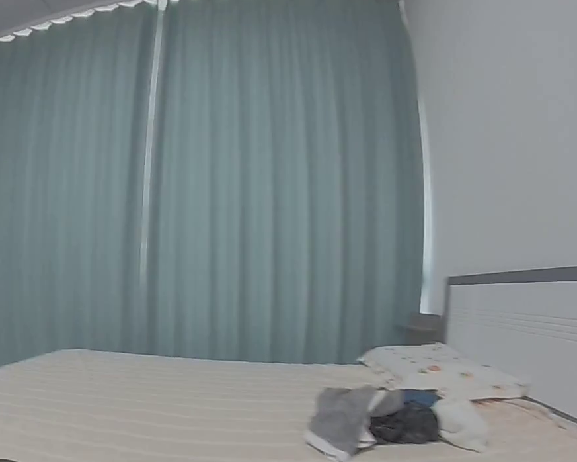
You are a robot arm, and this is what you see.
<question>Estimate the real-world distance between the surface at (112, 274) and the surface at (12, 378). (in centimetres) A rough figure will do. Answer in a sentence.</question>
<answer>The surface at (112, 274) and the surface at (12, 378) are 106 centimetres apart.</answer>
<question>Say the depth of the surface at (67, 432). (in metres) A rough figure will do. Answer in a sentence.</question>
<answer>Seen from the camera, the surface at (67, 432) lies at a depth of 0.56 metres.</answer>
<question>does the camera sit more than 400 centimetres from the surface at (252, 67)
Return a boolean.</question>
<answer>False</answer>
